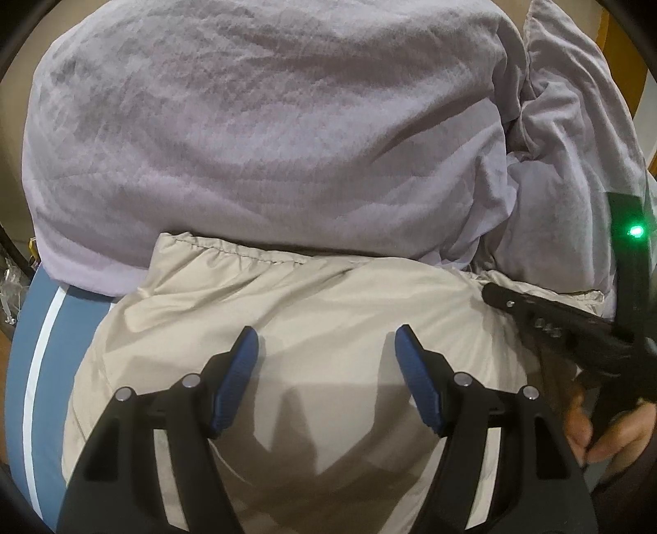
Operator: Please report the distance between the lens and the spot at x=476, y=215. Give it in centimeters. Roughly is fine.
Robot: 20 cm
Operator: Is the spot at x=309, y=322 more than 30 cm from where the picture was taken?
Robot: Nope
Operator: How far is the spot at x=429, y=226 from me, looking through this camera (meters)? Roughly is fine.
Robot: 0.19 m
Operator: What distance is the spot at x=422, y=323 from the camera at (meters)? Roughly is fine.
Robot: 0.15 m
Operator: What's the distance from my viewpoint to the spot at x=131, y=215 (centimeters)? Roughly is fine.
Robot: 15 cm
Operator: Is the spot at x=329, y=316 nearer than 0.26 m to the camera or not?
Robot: Yep
